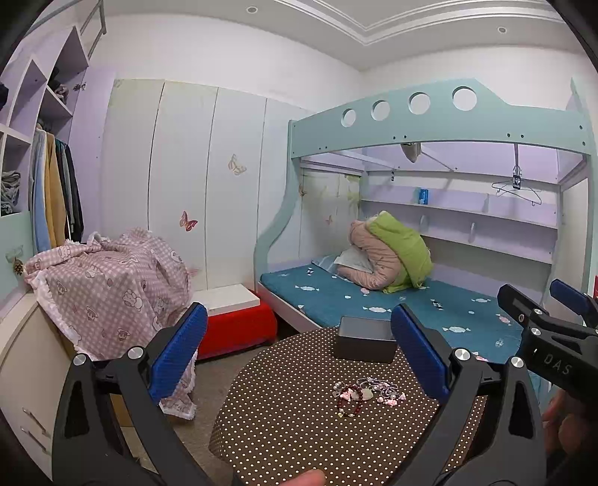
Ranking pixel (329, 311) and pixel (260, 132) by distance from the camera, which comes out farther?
pixel (260, 132)
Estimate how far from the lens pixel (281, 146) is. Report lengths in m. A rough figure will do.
1.7 m
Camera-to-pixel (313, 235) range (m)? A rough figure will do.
2.0 m
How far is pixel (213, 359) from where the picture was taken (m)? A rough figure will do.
1.3 m
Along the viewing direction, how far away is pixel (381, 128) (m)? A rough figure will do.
1.0 m
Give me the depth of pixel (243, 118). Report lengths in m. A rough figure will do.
1.5 m
